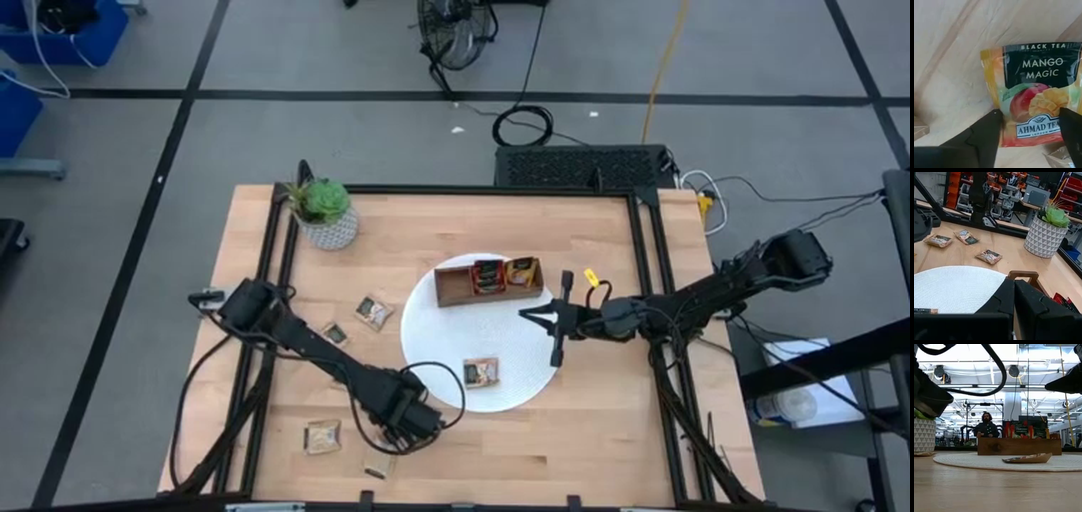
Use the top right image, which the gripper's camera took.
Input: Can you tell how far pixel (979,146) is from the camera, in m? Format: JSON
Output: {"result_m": 0.063}
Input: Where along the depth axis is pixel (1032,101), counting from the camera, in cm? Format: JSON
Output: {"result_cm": 8.9}
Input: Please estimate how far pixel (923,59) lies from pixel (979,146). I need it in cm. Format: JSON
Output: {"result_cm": 5.3}
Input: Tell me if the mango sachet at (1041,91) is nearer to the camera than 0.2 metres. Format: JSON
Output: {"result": true}
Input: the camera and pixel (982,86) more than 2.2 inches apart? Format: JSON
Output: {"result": true}
